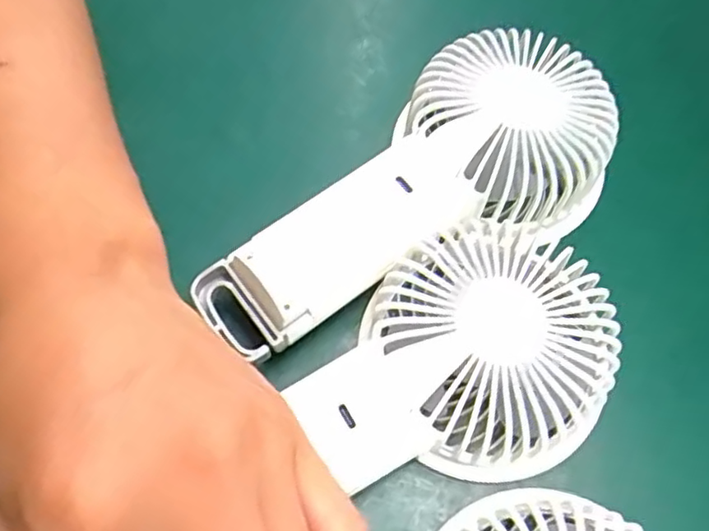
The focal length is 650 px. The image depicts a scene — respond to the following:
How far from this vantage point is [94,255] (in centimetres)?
19.1

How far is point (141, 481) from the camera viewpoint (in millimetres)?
136

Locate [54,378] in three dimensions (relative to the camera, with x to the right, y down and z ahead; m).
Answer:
(-0.073, 0.028, 0.157)

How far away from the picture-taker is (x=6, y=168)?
0.632 ft

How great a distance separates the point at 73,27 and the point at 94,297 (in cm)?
11.7

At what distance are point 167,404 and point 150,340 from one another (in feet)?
0.082

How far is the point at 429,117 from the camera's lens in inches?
9.98

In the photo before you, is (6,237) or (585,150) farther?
(585,150)

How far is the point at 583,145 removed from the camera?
0.235 m

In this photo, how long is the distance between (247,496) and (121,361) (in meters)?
0.046

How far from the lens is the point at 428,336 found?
0.206m

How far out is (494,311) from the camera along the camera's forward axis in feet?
0.665

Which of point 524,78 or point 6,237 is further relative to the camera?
point 524,78

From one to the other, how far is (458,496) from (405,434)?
40 mm

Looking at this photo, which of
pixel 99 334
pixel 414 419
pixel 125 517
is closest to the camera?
pixel 125 517

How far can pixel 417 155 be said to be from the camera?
246 mm

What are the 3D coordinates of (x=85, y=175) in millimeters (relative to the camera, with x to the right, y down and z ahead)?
(-86, -29, 205)

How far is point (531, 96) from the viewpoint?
242mm

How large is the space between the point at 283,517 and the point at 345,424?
5.1 centimetres

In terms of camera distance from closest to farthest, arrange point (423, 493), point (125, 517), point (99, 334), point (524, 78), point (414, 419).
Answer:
1. point (125, 517)
2. point (99, 334)
3. point (414, 419)
4. point (423, 493)
5. point (524, 78)

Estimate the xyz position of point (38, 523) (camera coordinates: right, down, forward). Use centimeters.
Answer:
(-6.4, 5.2, 13.0)

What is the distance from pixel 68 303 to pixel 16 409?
3.4 centimetres
